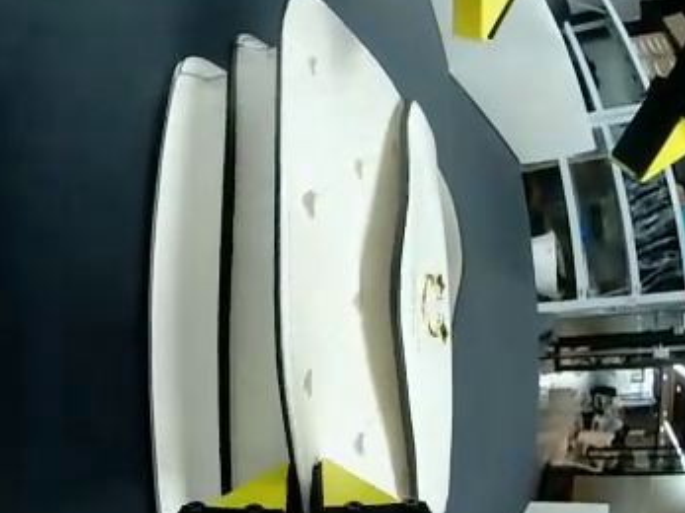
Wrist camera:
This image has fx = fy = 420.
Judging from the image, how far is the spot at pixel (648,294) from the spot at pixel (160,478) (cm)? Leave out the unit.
253.8
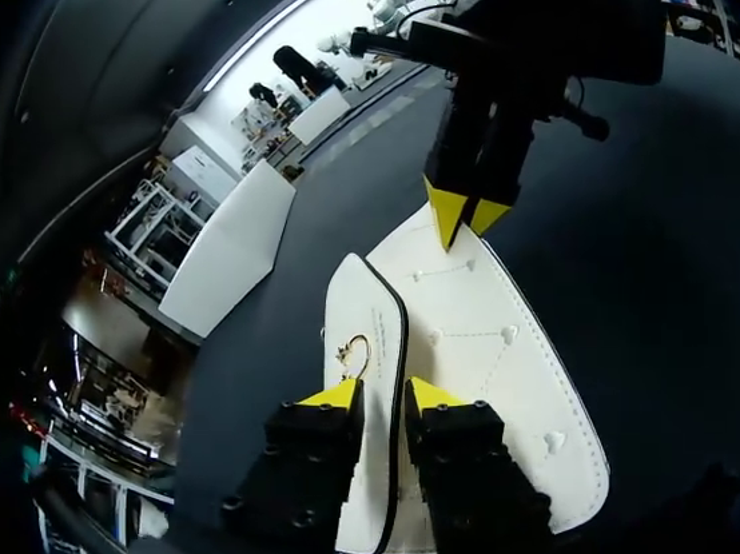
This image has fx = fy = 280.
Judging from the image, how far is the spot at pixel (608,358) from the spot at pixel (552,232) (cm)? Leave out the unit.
10.8
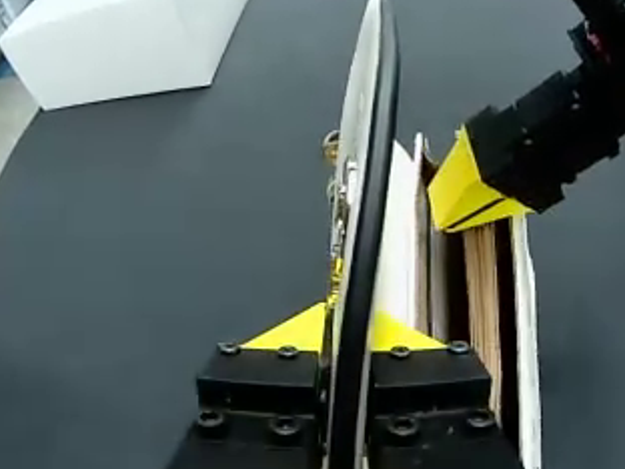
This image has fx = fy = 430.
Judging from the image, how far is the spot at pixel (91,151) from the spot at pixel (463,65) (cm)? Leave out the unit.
46.9
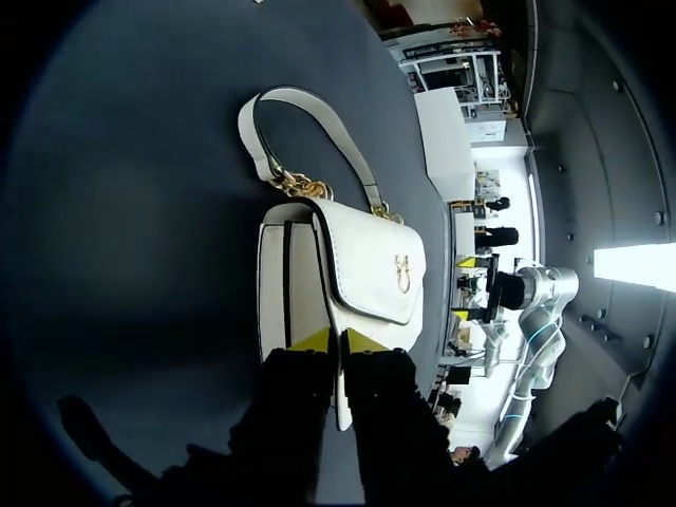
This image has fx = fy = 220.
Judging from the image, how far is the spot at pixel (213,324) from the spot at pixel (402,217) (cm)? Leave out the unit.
35.2
